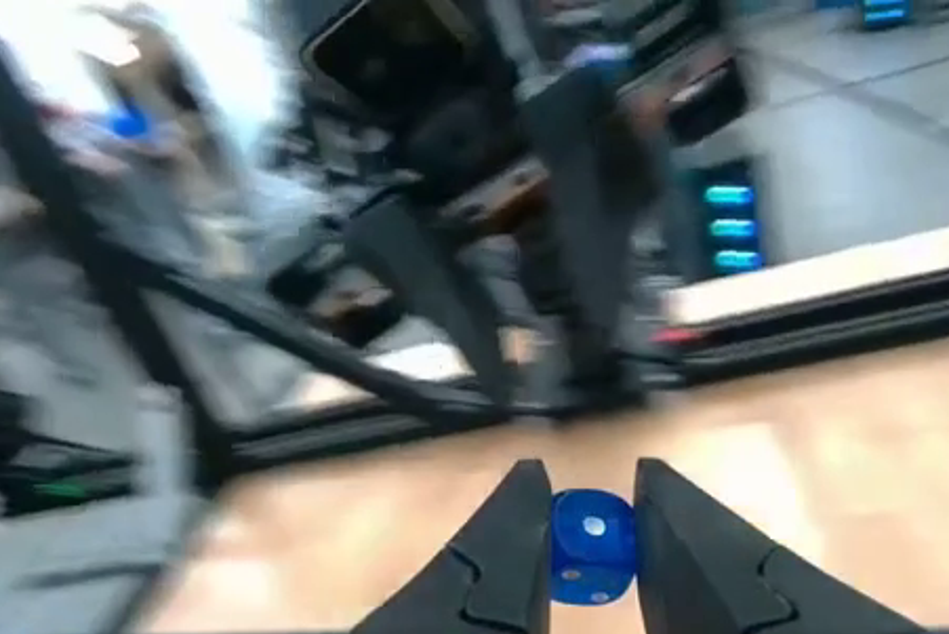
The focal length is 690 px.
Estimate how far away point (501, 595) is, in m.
0.065
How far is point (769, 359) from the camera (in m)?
0.529
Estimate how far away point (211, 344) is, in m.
0.614
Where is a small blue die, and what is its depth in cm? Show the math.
Pixel: (592, 552)
Opposite edges: (594, 489), (594, 605)
Span in pixels = 605 − 489 = 116 px
True span ≈ 1.7 cm
Distance = focal length × true span ÷ span in pixels = 690 × 1.7 ÷ 116 = 10.1 cm
